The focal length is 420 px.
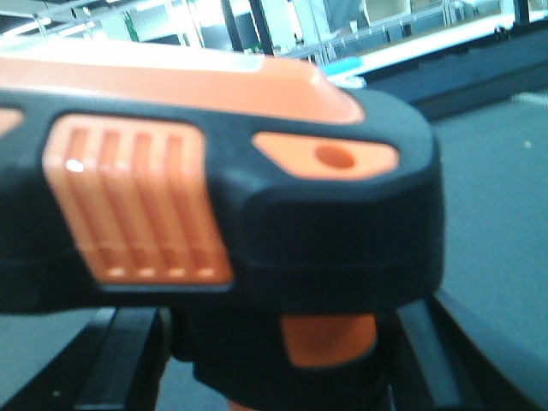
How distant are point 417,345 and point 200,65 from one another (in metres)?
0.062

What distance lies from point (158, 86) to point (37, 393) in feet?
0.168

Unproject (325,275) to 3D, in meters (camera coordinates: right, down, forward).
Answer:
(0.008, 0.012, 0.063)

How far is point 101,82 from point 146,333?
0.158ft

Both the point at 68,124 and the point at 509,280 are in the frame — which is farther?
the point at 509,280

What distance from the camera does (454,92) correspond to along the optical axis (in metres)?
0.686

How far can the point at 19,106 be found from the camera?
5.5 centimetres

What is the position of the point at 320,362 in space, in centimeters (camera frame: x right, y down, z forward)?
(0.9, 3.1, 7.9)

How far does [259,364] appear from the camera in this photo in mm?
85

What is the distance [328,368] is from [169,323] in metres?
0.035

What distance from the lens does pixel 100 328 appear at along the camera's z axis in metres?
0.083

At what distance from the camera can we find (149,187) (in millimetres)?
52

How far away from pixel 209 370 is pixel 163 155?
55mm

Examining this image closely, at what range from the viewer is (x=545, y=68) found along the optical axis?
0.675m

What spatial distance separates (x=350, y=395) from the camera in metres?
0.083

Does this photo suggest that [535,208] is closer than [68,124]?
No

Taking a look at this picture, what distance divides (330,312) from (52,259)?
0.047 meters

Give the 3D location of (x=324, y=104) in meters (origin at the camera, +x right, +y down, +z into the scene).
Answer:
(0.008, -0.014, 0.065)

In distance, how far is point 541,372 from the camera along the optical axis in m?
0.063

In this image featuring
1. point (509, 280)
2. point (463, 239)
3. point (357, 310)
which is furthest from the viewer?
point (463, 239)

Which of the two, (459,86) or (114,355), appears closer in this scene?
(114,355)

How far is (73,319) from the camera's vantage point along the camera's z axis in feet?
1.487

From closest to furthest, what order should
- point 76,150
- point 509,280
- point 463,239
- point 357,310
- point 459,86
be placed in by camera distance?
point 76,150 < point 357,310 < point 509,280 < point 463,239 < point 459,86
